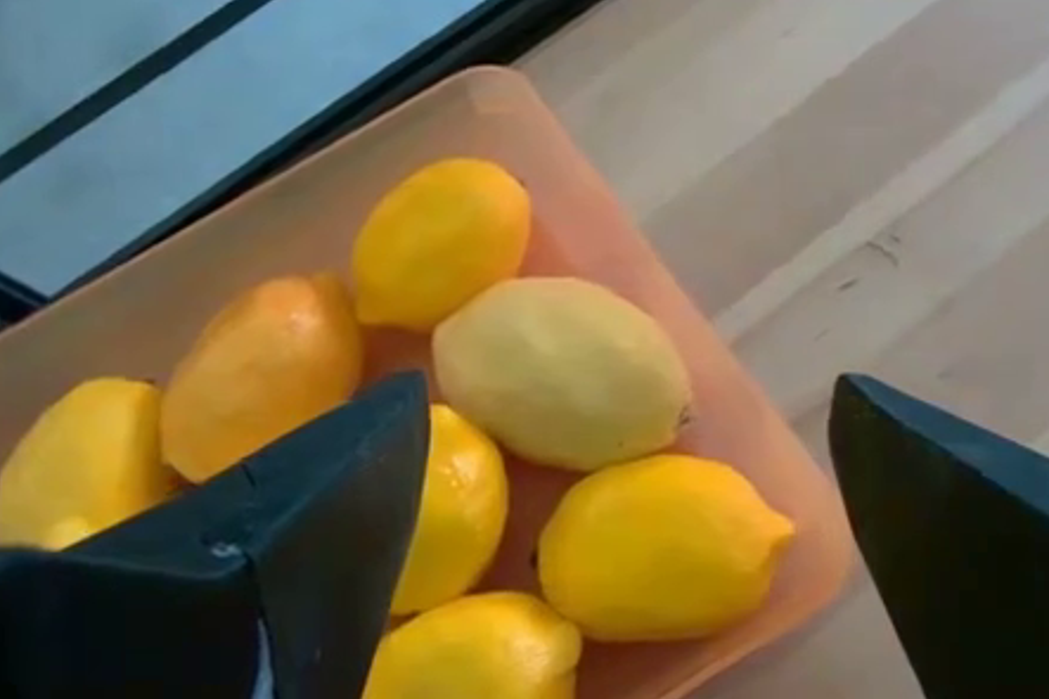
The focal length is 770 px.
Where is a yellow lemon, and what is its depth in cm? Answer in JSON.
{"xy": [460, 522], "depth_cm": 20.4}
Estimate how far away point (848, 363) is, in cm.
25.7
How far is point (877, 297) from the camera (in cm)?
26.5
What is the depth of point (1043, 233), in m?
0.27
